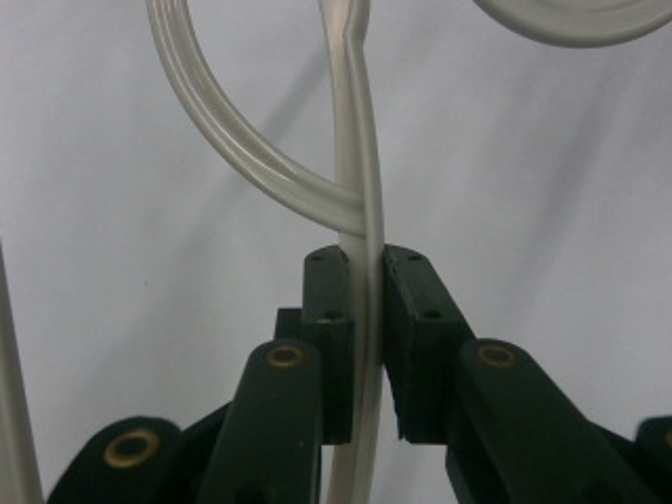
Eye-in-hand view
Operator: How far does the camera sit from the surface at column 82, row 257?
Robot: Roughly 17.6 centimetres from the viewpoint.
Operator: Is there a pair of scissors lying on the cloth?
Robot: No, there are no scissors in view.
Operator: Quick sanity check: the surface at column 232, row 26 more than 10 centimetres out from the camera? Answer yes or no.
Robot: Yes.
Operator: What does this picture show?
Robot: A dark two-fingered gripper is closed around a pale cable or tube, with more loops of it over a plain light surface.
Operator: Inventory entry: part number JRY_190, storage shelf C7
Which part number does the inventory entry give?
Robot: JRY_190
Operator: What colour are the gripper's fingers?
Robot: Black or very dark
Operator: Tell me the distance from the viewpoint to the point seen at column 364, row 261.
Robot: About 9.2 centimetres.
